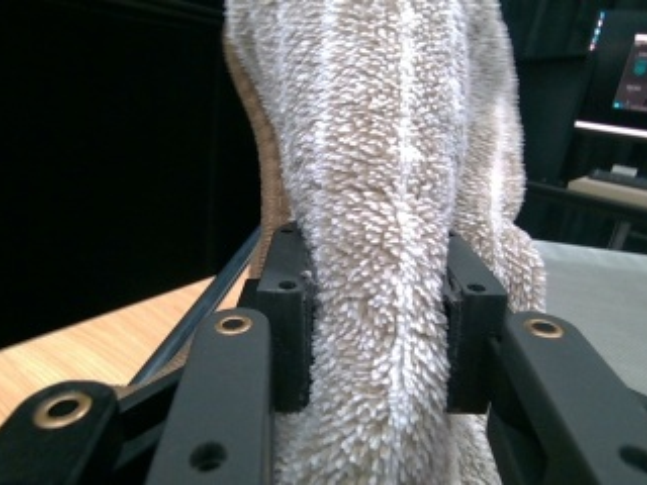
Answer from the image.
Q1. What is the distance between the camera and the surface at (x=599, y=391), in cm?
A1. 5.9 centimeters

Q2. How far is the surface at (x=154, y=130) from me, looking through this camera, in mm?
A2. 1199 millimeters

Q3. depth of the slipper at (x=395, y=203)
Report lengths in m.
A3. 0.087 meters

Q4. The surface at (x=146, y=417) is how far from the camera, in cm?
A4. 6.7 centimeters

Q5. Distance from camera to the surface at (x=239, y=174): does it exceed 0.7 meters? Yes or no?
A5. yes

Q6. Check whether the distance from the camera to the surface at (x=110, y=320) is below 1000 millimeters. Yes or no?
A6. yes

